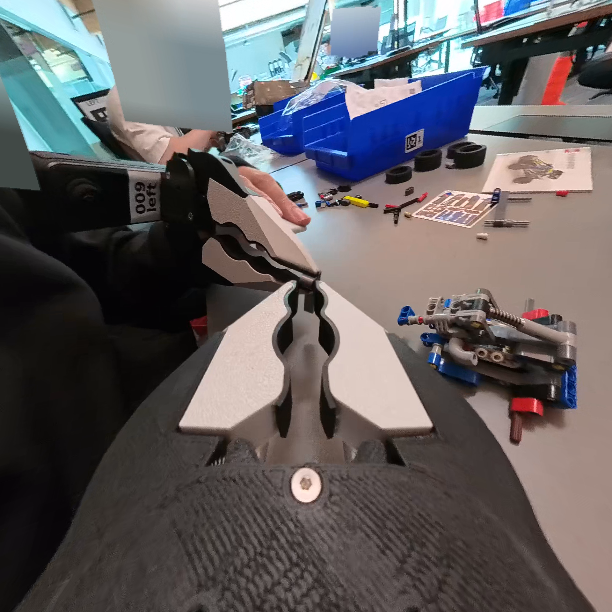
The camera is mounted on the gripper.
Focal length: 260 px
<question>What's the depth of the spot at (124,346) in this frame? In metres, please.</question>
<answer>0.241</answer>
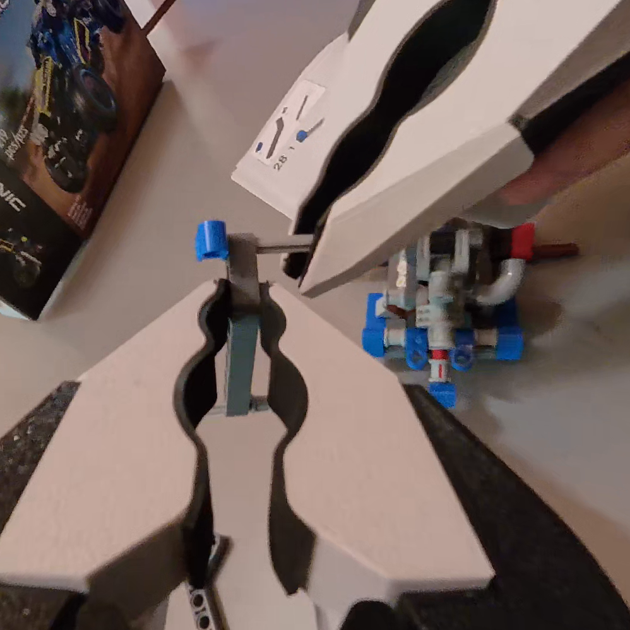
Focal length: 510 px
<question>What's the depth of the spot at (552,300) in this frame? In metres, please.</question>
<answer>0.217</answer>
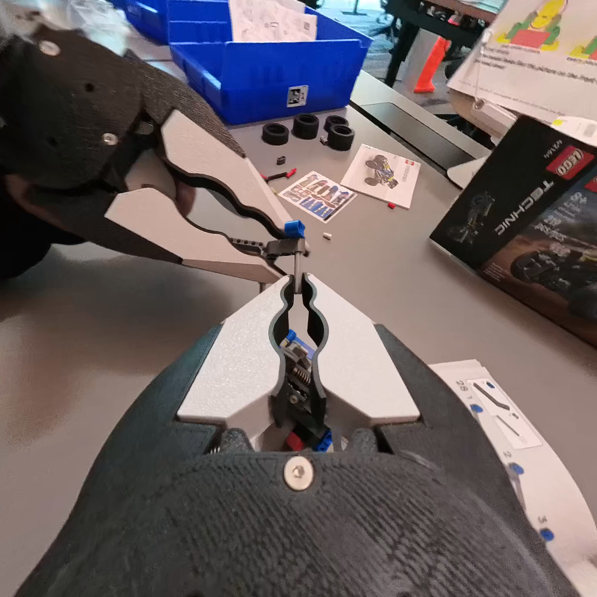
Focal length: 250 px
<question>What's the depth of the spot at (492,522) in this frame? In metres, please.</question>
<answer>0.045</answer>
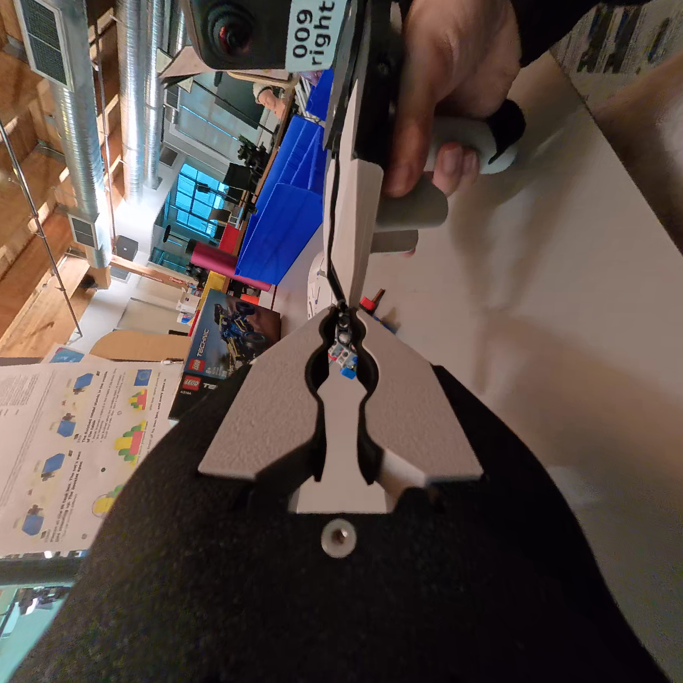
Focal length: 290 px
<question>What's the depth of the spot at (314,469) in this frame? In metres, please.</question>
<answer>0.074</answer>
